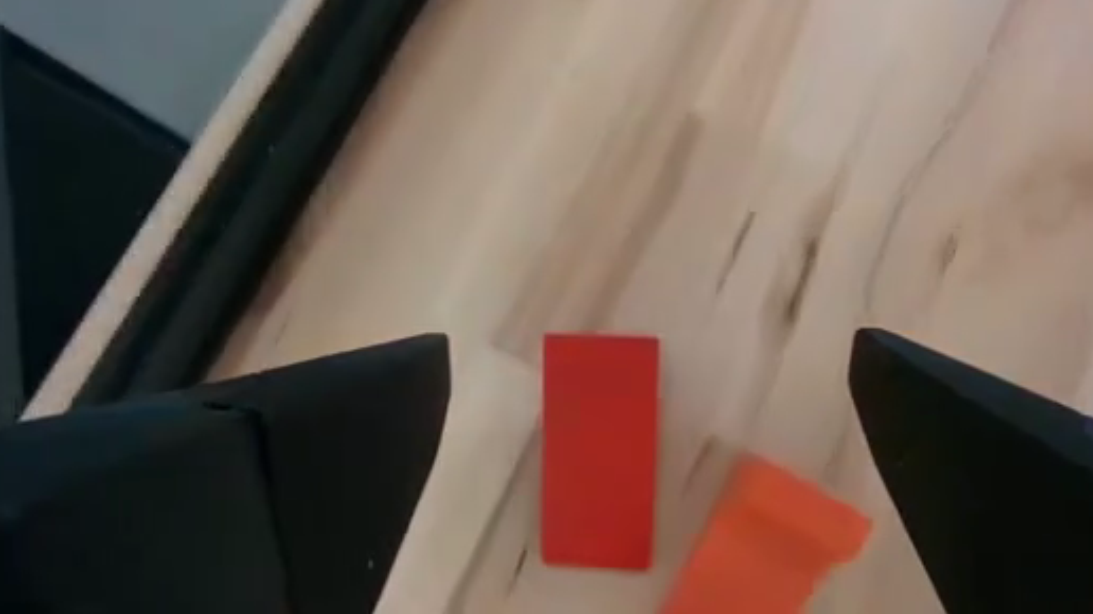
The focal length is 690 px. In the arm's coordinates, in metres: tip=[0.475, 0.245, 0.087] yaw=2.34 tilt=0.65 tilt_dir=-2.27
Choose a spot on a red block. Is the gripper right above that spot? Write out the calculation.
Red block: pixel (602, 367)
Where the gripper would land: (648, 394)
Error right in the picture ≈ -0.011 m
Error up in the picture ≈ 0.007 m
Picture right, in the arm's axes = (cos(yaw), sin(yaw)) = (cos(2.34), sin(2.34)) = (-0.696, 0.718)
Picture up, in the arm's axes = (-sin(yaw), cos(yaw)) = (-0.718, -0.696)
Move = error right · picture right + error up · picture up = -0.011 · (-0.696, 0.718) + 0.007 · (-0.718, -0.696) = (0.003, -0.013) m
New position = tip + move = (0.475, 0.245) + (0.003, -0.013) = (0.478, 0.232) m
Length of the move = √(0.003² + (-0.013)²) = 0.013 m
Lined up (within 0.02 m)? 0.013 < 0.02, so yes
